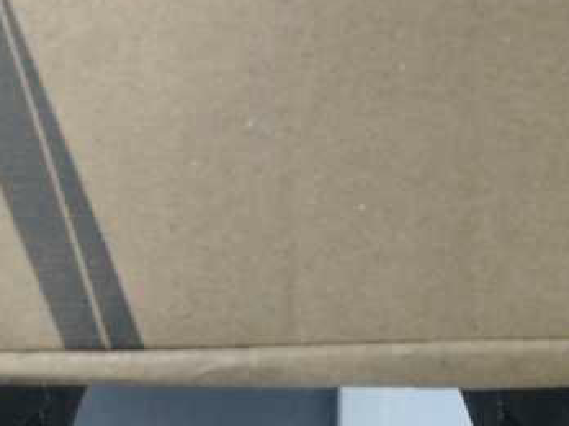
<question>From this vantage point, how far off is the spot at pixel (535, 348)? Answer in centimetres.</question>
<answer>9.5 cm</answer>
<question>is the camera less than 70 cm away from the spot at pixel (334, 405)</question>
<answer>yes</answer>
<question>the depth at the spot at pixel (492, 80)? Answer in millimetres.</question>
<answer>86 mm</answer>
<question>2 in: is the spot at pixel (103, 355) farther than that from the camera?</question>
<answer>yes</answer>
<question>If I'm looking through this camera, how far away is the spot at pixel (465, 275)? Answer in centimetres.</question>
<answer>9.2 cm</answer>
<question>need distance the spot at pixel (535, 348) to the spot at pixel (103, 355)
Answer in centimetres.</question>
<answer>3.9 cm</answer>
